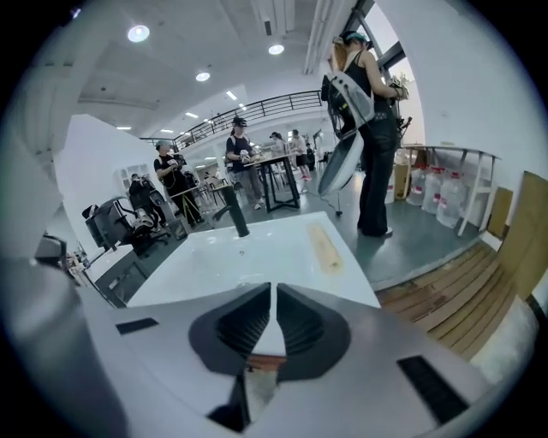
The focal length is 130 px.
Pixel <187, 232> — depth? The distance from the camera to pixel <187, 232> is 197.5 cm.
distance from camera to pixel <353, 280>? From the lens, pixel <353, 280> is about 20.6 cm away.
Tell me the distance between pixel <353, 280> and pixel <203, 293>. The 3D distance between pixel <353, 280> and pixel <203, 293> comes to 34.1 cm.
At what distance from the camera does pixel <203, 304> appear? From the lens, pixel <203, 304> is about 6.4 cm away.
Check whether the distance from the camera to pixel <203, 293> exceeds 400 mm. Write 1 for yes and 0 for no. 0
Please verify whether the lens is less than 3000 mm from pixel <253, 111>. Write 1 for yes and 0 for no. 0
